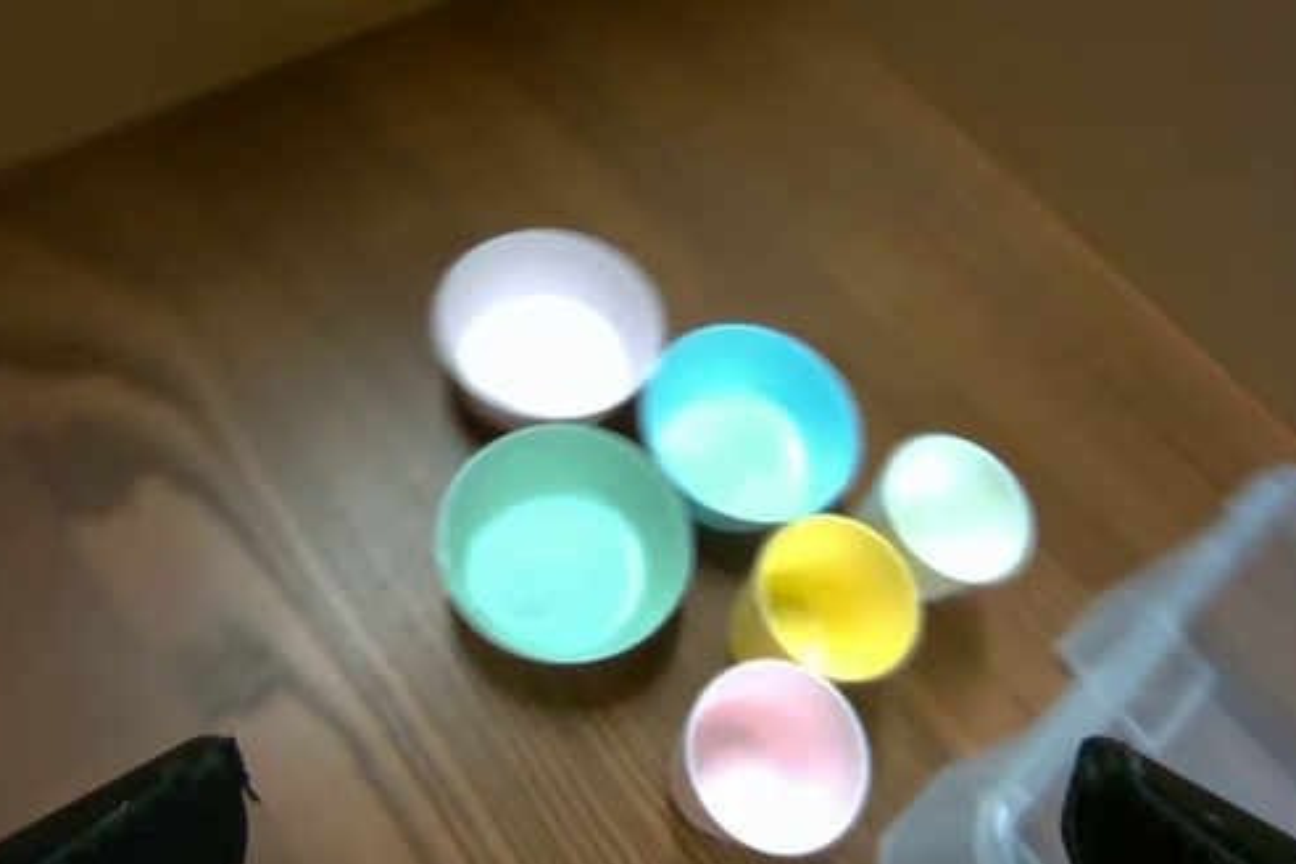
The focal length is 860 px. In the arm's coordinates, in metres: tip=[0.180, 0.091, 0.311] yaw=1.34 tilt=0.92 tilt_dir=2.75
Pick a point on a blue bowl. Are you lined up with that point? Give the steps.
Blue bowl: pixel (746, 404)
Going straight down, the gripper lands at: (503, 859)
Gap right in the picture ≈ 0.120 m
Gap up in the picture ≈ 0.250 m
Picture right, in the arm's axes = (cos(yaw), sin(yaw)) = (cos(1.34), sin(1.34)) = (0.229, 0.973)
Picture up, in the arm's axes = (-sin(yaw), cos(yaw)) = (-0.973, 0.229)
Move = gap right × picture right + gap up × picture up = 0.120 × (0.229, 0.973) + 0.250 × (-0.973, 0.229) = (-0.216, 0.174) m
Goal = tip + move = (0.180, 0.091) + (-0.216, 0.174) = (-0.036, 0.265) m
Distance to move = √((-0.216)² + 0.174²) = 0.277 m
Lined up (within 0.02 m)? 0.277 ≥ 0.02, so no
